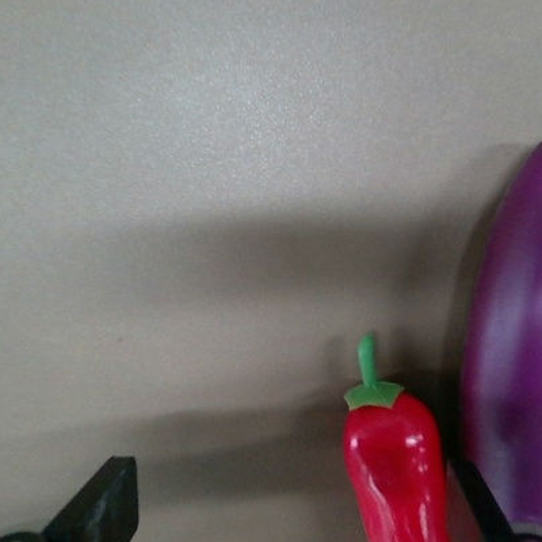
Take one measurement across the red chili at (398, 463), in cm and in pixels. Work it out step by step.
Real size ≈ 3.1 cm
Opposite edges: (348, 470), (442, 457)
Size in pixels = sqrt((442 - 348)^2 + (470 - 457)^2) = 95 px
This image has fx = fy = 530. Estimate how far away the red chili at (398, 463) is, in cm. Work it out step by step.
Distance = focal length * real size / size in pixels = 530 * 3.1 / 95 = 17.3 cm
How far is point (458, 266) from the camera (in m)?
0.183
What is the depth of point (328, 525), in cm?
19.6
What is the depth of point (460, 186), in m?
0.178
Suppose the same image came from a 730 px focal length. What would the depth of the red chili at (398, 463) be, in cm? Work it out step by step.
Distance = focal length * real size / size in pixels = 730 * 3.1 / 95 = 23.8 cm
